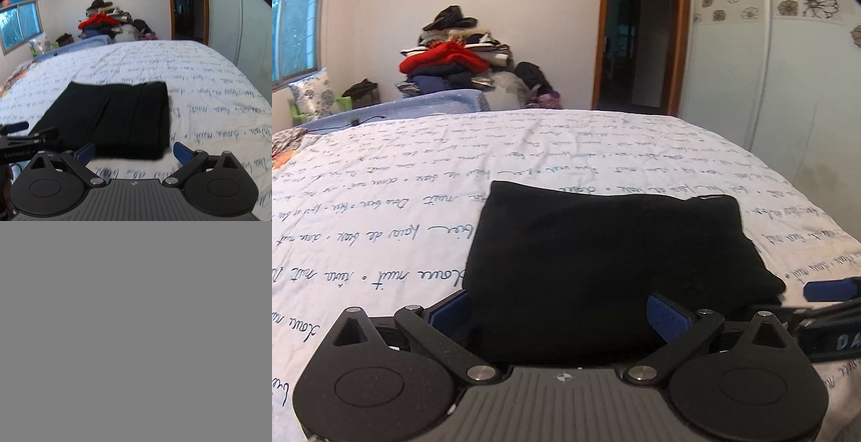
Report the depth value at the pants at pixel (116, 115). (Unit: inches) Digits only.
Answer: 7.7
Looking at this photo, what's the depth of point (176, 165)? (Unit: inches) Digits only.
Answer: 5.9
Which has the larger depth value, point (83, 125) or point (58, 32)?
Answer: point (58, 32)
Estimate depth: point (38, 46). (Unit: inches) Digits only.
Answer: 63.7
Based on this photo, what's the distance between the pants at pixel (116, 115) and point (83, 125)? (Unit: inches) Digits only.
Answer: 2.2
From where this photo was taken, how far away is point (136, 148)? (Unit: inches) Digits only.
Answer: 6.1
